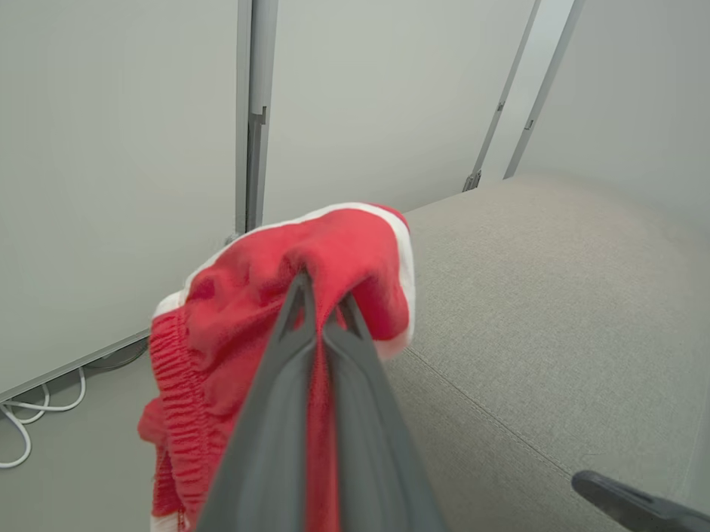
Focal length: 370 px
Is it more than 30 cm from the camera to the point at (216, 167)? yes
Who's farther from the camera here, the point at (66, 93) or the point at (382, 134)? the point at (382, 134)
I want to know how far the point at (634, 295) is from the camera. 58.8 cm
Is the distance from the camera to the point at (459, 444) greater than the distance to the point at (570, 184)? no
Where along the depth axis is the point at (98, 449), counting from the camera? 59.5 cm
